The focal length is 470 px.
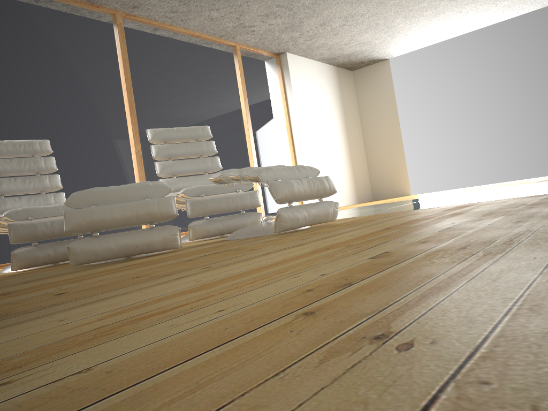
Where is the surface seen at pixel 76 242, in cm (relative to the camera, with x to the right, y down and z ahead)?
(-100, 26, 240)

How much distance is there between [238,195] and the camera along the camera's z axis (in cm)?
340

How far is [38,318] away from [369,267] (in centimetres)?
70

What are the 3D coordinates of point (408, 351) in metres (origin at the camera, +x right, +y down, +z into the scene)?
(0.13, 0.15, 0.45)

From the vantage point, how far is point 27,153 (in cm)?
366

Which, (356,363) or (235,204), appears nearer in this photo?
(356,363)

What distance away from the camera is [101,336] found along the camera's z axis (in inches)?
28.6

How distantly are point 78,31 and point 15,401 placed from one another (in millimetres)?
4789

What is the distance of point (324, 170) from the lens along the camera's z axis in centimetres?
756

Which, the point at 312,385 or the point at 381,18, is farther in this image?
the point at 381,18

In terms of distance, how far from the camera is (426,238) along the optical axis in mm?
1374

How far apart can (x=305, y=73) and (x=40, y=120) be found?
14.4 feet

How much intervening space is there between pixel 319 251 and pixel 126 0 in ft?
14.0

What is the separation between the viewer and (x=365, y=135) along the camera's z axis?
8777 millimetres

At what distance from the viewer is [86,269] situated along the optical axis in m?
2.19

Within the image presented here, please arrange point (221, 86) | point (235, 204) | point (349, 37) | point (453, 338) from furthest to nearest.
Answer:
point (349, 37), point (221, 86), point (235, 204), point (453, 338)

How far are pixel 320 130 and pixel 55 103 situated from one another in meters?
4.32

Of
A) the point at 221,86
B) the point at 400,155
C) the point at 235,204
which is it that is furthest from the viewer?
the point at 400,155

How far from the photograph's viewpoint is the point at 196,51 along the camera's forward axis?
5.87 metres

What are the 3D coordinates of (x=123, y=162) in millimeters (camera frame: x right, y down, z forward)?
(-1527, -293, 4810)

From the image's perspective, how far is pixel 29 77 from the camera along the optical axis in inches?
164

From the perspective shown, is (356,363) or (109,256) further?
(109,256)

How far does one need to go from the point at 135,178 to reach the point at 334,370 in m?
4.71
